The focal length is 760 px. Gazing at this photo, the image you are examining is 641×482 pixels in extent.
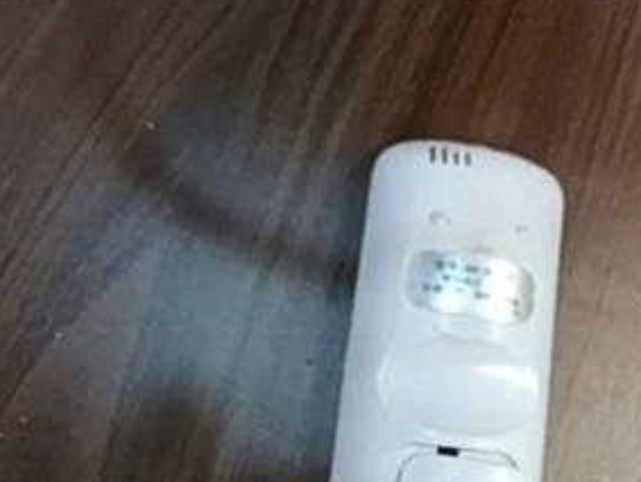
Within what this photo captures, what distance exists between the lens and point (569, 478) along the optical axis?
6.55 inches

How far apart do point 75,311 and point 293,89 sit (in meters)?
0.07

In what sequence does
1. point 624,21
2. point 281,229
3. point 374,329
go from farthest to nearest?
point 624,21, point 281,229, point 374,329

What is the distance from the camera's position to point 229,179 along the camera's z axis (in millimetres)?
178

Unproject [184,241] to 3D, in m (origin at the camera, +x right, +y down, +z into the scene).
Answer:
(-0.031, 0.000, 0.174)

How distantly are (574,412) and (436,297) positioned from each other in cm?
5.0

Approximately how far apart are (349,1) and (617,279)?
10.0 centimetres

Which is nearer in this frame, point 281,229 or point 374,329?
point 374,329

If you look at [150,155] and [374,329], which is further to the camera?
[150,155]

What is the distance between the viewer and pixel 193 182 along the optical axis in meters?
0.18

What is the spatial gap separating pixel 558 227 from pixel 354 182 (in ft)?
0.16

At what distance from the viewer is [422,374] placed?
0.15 m

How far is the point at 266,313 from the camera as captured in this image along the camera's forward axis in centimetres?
17.1

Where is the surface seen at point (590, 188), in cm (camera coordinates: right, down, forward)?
(6.8, -1.3, 18.5)

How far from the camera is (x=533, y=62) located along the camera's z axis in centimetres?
19.3

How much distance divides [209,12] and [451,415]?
0.380 ft

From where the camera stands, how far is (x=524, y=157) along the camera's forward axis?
0.19m

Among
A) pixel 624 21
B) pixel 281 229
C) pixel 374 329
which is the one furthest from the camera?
pixel 624 21

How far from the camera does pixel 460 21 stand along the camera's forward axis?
194 millimetres

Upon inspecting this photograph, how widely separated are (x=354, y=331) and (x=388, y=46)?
0.08 meters

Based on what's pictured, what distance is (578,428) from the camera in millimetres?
170

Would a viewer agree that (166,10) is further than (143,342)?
Yes

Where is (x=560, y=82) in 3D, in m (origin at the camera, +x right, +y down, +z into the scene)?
(0.063, -0.043, 0.192)
